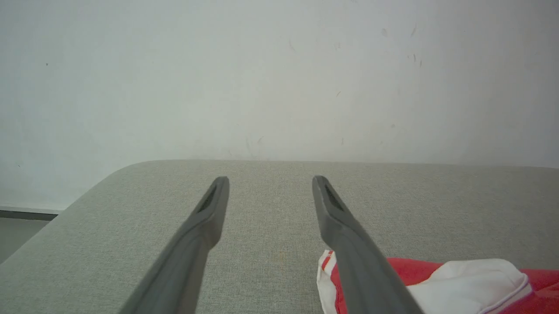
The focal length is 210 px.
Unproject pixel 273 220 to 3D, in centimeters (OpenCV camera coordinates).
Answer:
(-0.7, 9.5, 29.4)

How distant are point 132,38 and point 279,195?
0.512 meters

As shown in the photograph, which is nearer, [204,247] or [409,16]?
[204,247]

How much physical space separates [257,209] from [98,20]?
58.2 cm

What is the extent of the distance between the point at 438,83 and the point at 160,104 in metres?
0.711

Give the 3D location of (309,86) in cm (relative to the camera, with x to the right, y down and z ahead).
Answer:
(7.7, -15.9, 53.1)

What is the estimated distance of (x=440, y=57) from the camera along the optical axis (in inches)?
18.78

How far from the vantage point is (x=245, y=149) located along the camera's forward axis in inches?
24.95

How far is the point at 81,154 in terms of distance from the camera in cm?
68.6

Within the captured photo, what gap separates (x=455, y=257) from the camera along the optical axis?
230 millimetres

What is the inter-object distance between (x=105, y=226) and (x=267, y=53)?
0.451 m

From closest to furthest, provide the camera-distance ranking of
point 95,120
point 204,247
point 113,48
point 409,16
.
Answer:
point 204,247 → point 409,16 → point 113,48 → point 95,120

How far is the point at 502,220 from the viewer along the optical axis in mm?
270

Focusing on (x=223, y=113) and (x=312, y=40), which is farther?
(x=223, y=113)

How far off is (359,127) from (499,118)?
1.193ft

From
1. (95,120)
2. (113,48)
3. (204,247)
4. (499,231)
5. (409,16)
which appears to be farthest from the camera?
(95,120)

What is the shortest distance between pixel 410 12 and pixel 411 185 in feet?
1.193

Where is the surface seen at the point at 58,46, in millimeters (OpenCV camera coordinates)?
(-563, -269, 521)

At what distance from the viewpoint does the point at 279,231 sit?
0.900 ft

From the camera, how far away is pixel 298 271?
0.226 m

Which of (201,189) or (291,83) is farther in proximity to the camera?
(291,83)

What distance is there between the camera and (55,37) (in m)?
0.510

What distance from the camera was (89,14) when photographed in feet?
1.577
